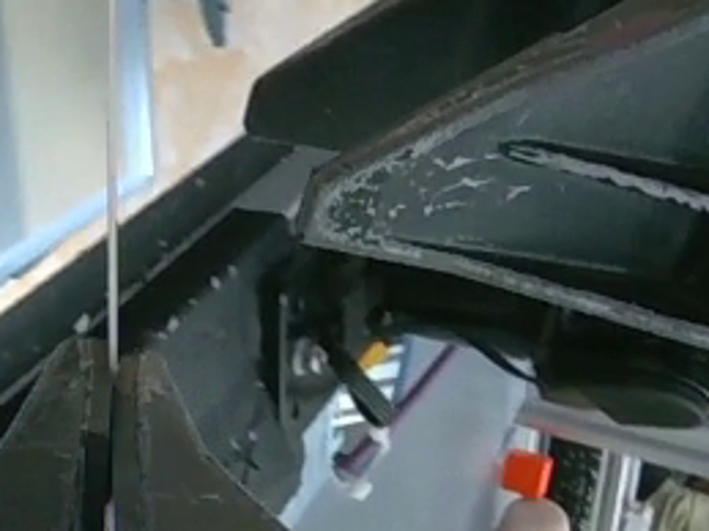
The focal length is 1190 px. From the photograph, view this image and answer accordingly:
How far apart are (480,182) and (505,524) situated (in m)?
0.65

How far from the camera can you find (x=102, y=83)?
0.877ft

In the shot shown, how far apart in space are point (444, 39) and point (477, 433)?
0.51 meters

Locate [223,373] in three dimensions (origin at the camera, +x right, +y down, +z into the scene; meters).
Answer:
(-0.041, 0.033, 0.366)

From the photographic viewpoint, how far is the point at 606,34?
0.20 m

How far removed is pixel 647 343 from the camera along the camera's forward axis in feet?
1.33

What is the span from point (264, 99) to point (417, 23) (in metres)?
0.03

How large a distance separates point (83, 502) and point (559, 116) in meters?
0.13

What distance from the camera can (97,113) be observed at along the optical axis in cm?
26.8

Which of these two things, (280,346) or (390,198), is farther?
(280,346)

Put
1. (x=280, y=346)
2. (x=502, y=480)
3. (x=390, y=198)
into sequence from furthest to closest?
1. (x=502, y=480)
2. (x=280, y=346)
3. (x=390, y=198)

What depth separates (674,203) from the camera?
8.70 inches

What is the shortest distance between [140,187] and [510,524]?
0.58 m

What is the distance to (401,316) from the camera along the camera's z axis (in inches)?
17.59

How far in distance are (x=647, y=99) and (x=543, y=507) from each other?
25.61 inches

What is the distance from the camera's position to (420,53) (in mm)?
245

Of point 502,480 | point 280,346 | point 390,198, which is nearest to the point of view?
point 390,198

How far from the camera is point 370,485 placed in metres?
0.51

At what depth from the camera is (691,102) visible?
0.21 metres

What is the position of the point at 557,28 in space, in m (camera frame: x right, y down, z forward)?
(0.039, -0.048, 0.251)

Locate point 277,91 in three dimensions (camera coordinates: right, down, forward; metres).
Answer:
(-0.016, -0.035, 0.239)
